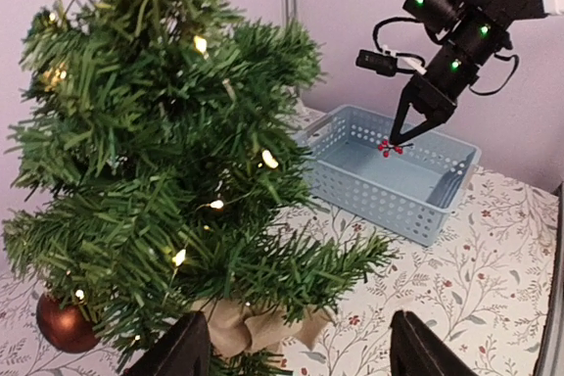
the beige fleece bow-shaped ornament at (239, 330) approach-axis distance ahead of gripper - 5.6cm
gripper tip distance to the tree at (157, 142) - 10.1cm
the beige fleece bow-shaped ornament at (239, 330) L/R of the fingertips - left
